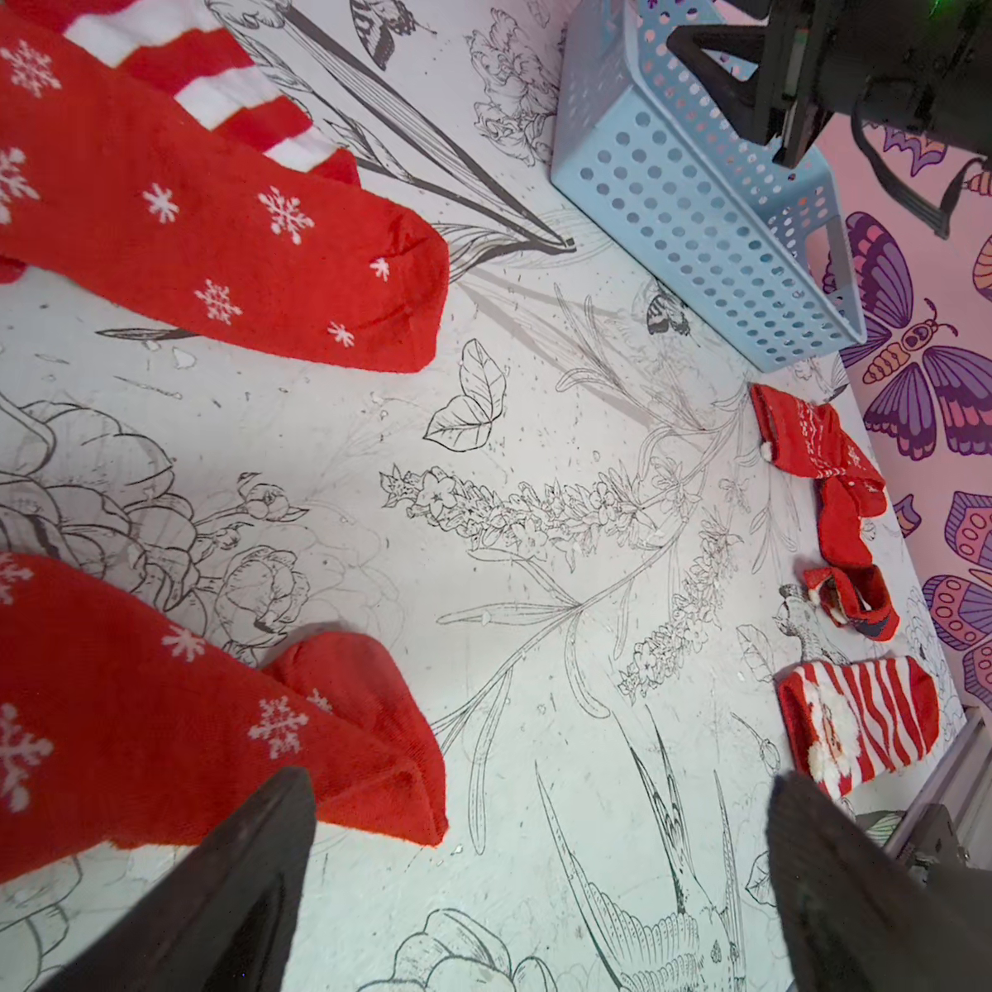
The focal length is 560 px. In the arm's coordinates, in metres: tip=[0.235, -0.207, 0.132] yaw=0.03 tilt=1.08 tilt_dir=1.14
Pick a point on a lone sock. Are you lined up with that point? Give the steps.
Lone sock: at (77, 730)
Where the gripper would land if lowered straight down: (340, 788)
Gap right in the picture ≈ -0.063 m
Gap up in the picture ≈ 0.013 m
Picture right, in the arm's axes = (cos(yaw), sin(yaw)) = (cos(0.03), sin(0.03)) = (1.000, 0.030)
Picture up, in the arm's axes = (-sin(yaw), cos(yaw)) = (-0.030, 1.000)
Move = gap right · picture right + gap up · picture up = -0.063 · (1.000, 0.030) + 0.013 · (-0.030, 1.000) = (-0.063, 0.011) m
Goal = tip + move = (0.235, -0.207) + (-0.063, 0.011) = (0.172, -0.196) m
Length of the move = √((-0.063)² + 0.011²) = 0.064 m
Lined up (within 0.02 m)? 0.064 ≥ 0.02, so no
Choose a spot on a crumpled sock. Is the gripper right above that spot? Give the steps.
Crumpled sock: at (850, 602)
Where the gripper would land if lowered straight down: (340, 788)
Gap right in the picture ≈ 0.375 m
Gap up in the picture ≈ 0.111 m
Picture right, in the arm's axes = (cos(yaw), sin(yaw)) = (cos(0.03), sin(0.03)) = (1.000, 0.030)
Picture up, in the arm's axes = (-sin(yaw), cos(yaw)) = (-0.030, 1.000)
Move = gap right · picture right + gap up · picture up = 0.375 · (1.000, 0.030) + 0.111 · (-0.030, 1.000) = (0.372, 0.122) m
Goal = tip + move = (0.235, -0.207) + (0.372, 0.122) = (0.607, -0.085) m
Length of the move = √(0.372² + 0.122²) = 0.391 m
Lined up (within 0.02 m)? 0.391 ≥ 0.02, so no
